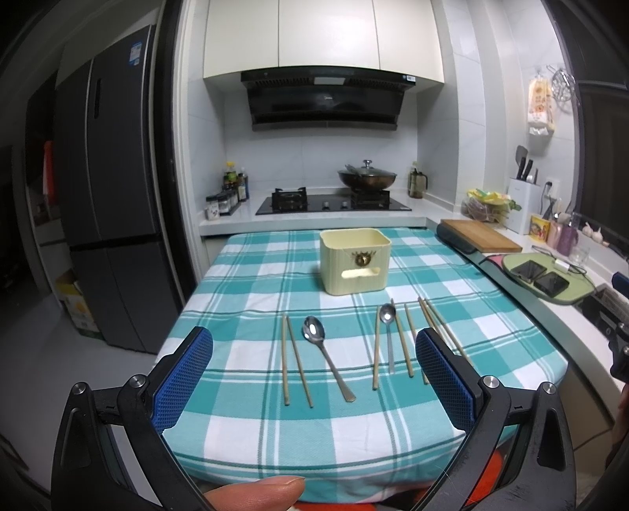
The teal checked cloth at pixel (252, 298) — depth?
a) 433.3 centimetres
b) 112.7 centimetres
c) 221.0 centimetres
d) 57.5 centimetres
d

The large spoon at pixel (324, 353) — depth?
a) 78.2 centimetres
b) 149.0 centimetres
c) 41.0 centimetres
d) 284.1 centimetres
c

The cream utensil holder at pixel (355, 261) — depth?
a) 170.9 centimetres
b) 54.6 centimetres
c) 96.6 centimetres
b

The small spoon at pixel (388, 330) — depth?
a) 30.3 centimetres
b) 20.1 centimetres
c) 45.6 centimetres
c

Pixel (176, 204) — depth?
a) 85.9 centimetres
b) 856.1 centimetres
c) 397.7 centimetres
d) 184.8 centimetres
a

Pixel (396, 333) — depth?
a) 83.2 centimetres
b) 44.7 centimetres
b

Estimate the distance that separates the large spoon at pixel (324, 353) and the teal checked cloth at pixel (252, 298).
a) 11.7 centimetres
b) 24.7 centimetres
b

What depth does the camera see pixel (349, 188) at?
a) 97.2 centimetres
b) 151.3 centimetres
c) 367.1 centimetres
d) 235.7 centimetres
b

